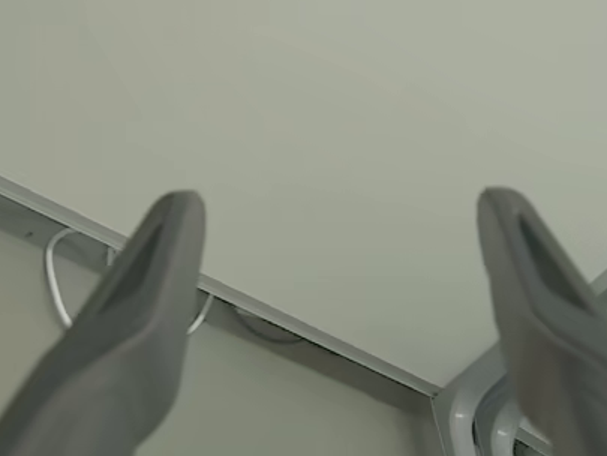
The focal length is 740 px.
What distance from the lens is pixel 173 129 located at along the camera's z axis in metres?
0.731

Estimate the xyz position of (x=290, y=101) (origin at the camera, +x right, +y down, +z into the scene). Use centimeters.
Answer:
(-1.2, -12.5, 71.2)

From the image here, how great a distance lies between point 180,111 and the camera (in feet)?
2.355

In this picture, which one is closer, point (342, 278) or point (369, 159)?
point (369, 159)

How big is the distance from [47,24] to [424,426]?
716 millimetres

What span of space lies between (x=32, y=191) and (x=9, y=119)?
8.5 centimetres

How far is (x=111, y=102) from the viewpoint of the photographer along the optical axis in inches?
28.09

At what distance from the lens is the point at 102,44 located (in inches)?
26.60

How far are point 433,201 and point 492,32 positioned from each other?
0.658 ft

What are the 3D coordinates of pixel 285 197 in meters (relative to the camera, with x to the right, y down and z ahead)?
(-0.017, -0.034, 0.783)

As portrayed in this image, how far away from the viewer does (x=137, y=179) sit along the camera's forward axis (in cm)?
76.6

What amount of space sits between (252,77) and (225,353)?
14.28 inches

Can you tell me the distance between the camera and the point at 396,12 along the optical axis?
0.656m

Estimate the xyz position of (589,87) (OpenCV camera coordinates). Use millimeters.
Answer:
(288, -141, 704)

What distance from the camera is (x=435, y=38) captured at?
67.1cm

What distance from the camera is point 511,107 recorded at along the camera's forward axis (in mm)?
717

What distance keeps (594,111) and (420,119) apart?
0.180m

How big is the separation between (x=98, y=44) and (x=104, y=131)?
0.306 ft

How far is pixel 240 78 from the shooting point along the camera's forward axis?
69.7 centimetres
